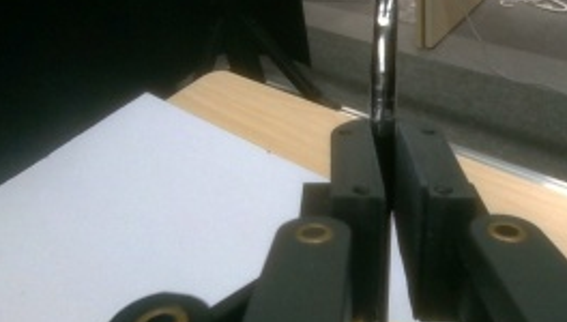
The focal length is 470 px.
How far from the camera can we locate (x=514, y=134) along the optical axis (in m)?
1.331

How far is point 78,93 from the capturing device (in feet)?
3.396

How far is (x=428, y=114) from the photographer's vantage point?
1468 millimetres

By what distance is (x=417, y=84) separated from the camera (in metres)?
1.581

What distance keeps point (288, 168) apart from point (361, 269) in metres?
0.333

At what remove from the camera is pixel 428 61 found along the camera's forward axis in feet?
5.444

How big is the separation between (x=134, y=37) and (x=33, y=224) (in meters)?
0.772

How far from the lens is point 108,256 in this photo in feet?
1.252

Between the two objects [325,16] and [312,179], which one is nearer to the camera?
[312,179]

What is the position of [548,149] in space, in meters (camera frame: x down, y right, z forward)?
(-0.032, 0.766, 1.265)

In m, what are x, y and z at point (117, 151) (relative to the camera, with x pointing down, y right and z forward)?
(-0.010, -0.160, 0.475)

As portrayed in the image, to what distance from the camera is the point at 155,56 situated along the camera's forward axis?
1174mm

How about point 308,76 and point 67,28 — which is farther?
point 308,76

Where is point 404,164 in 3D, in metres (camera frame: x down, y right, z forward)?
(0.001, 0.024, 0.092)

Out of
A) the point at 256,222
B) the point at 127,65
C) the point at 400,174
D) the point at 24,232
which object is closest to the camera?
the point at 400,174

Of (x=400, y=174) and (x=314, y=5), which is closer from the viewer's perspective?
(x=400, y=174)

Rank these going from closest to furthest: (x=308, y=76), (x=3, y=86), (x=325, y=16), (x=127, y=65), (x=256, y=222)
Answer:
(x=256, y=222), (x=3, y=86), (x=127, y=65), (x=308, y=76), (x=325, y=16)

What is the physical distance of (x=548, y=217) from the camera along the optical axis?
1.135ft

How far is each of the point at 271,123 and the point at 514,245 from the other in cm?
44.0

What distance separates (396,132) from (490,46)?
1777 millimetres

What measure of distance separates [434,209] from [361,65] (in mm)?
1709

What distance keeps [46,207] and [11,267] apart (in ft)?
0.198

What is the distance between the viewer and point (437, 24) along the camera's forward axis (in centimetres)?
167.2
